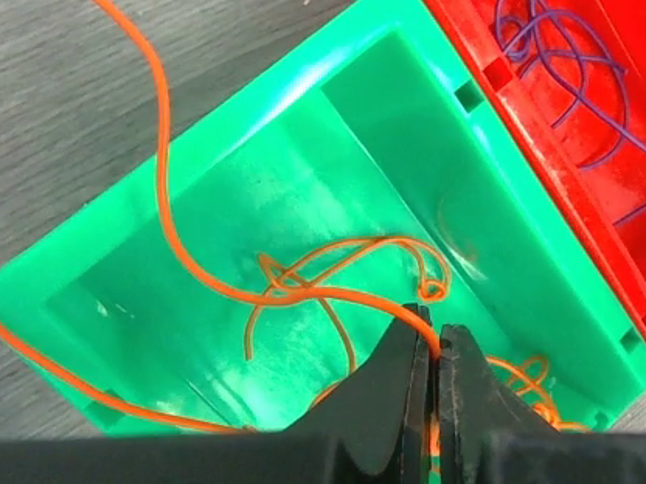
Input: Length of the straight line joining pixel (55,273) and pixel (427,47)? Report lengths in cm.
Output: 9.9 centimeters
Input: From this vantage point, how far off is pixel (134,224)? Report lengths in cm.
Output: 15.0 centimeters
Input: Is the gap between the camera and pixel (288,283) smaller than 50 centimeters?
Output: yes
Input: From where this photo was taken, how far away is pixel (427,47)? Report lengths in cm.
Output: 16.7 centimeters
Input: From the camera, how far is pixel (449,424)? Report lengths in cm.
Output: 8.3 centimeters
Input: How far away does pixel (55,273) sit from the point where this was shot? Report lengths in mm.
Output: 146 millimeters
